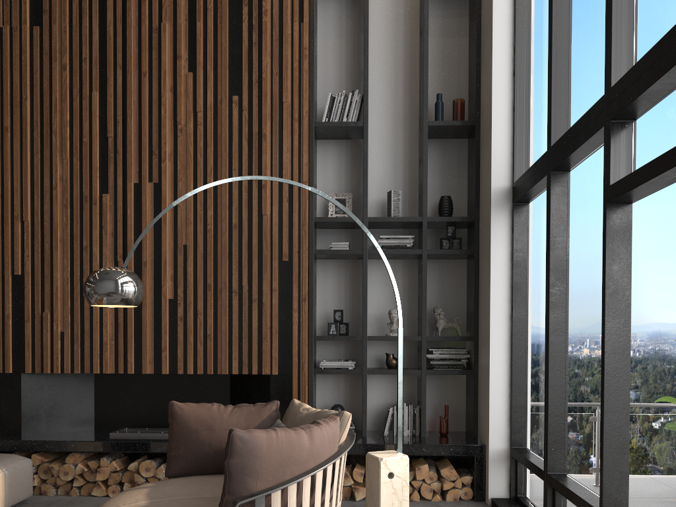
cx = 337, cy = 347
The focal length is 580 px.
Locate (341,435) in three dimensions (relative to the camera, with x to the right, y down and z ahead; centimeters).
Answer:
(2, 50, 331)

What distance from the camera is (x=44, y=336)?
489cm

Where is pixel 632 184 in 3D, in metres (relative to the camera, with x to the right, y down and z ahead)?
(1.29, -0.71, 2.53)

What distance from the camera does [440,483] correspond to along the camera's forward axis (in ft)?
15.3

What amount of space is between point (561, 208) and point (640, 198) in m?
0.94

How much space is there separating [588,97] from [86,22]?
160 inches

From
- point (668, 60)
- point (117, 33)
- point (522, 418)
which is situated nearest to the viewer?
point (668, 60)

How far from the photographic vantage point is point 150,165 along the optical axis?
4.87 metres

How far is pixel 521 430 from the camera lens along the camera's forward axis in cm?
450

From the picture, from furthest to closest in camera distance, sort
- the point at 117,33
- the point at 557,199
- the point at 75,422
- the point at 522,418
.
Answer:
the point at 75,422 → the point at 117,33 → the point at 522,418 → the point at 557,199

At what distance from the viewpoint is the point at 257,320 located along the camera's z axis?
485 cm

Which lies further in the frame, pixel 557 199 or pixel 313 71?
pixel 313 71

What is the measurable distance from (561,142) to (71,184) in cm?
388

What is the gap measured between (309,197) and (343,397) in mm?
1816

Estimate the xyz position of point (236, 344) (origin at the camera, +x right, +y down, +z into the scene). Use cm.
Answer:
(-86, -3, 486)

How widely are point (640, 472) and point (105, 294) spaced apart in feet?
15.3

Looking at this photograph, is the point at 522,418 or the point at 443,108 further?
the point at 443,108

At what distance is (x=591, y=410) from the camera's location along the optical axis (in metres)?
3.23

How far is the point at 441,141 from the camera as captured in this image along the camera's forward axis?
5.27 m

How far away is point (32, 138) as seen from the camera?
490cm

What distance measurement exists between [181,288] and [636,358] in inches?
832

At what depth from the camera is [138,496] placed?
10.8 feet

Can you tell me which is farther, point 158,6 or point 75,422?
point 75,422
